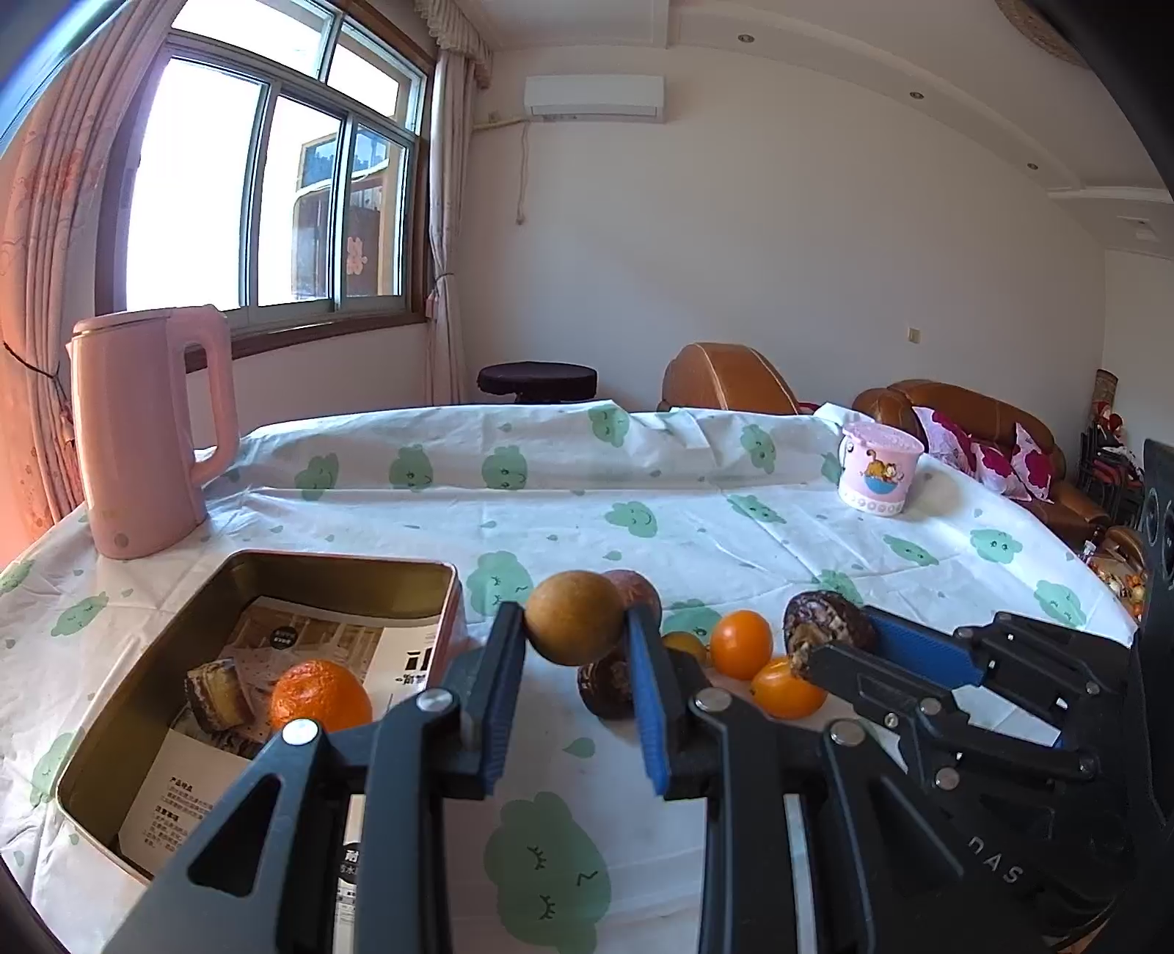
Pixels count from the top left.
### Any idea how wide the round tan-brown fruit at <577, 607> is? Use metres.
approx. 0.025 metres

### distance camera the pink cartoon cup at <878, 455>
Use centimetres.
approx. 39.3 centimetres

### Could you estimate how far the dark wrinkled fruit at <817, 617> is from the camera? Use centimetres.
approx. 13.9 centimetres

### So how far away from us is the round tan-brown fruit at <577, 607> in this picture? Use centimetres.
approx. 11.1 centimetres

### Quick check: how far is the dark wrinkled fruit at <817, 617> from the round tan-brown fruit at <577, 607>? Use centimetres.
approx. 9.1 centimetres

